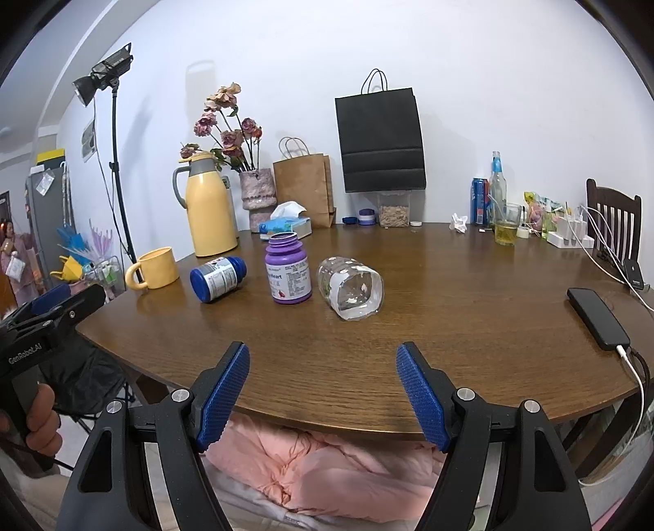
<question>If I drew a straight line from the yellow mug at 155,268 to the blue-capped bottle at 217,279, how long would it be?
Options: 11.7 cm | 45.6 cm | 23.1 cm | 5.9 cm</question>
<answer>23.1 cm</answer>
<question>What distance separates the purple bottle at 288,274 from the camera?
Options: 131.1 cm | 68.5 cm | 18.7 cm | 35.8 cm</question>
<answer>35.8 cm</answer>
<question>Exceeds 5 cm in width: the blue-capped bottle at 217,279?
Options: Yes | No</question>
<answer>Yes</answer>
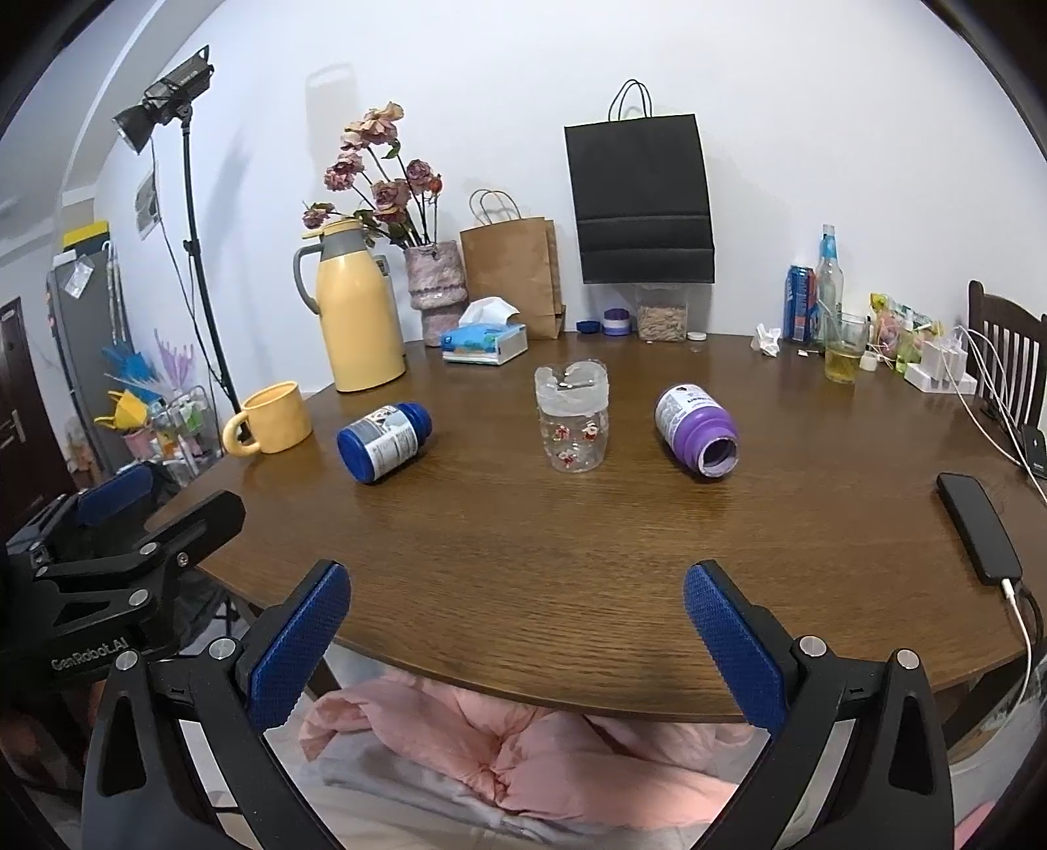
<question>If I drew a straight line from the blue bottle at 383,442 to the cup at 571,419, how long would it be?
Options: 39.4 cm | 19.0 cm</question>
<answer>19.0 cm</answer>
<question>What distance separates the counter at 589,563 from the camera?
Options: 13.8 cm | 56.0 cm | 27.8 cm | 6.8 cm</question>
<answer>27.8 cm</answer>
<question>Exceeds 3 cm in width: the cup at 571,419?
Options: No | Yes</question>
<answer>Yes</answer>
